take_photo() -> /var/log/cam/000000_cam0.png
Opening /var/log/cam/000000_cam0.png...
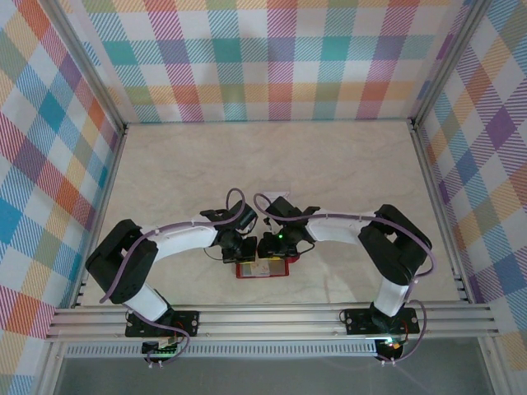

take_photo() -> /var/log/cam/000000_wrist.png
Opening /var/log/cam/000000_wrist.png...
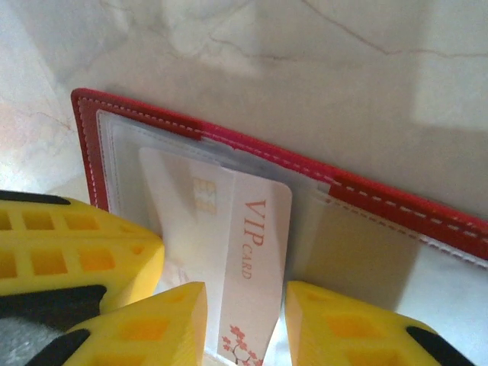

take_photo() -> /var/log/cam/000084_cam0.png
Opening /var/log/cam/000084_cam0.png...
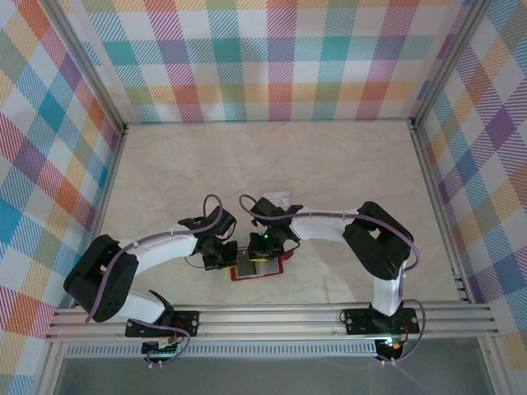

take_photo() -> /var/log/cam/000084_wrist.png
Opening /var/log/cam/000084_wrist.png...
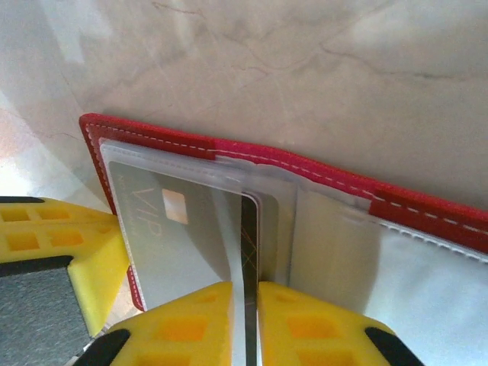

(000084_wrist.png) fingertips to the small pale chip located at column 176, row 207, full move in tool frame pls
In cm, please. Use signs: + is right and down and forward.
[-2.2, -2.4, +1.3]

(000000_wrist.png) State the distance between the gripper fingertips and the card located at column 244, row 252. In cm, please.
1.4

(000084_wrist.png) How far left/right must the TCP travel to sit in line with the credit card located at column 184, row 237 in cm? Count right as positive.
-2.0

